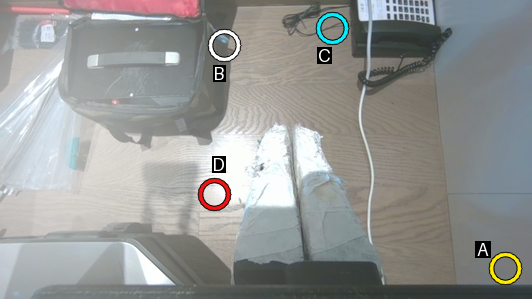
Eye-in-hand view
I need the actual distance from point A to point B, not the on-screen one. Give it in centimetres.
81.4
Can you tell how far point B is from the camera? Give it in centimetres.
75.1
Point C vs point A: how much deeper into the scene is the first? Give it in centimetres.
24.9
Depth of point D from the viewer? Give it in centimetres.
67.9
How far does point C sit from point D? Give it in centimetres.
55.9
